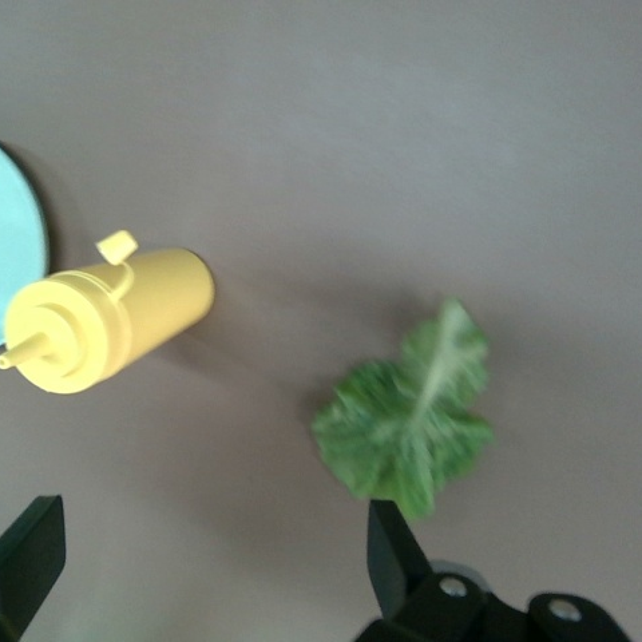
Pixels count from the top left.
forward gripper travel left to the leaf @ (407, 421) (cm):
20.5
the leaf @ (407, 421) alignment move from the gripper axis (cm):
right 12.2, then down 3.5
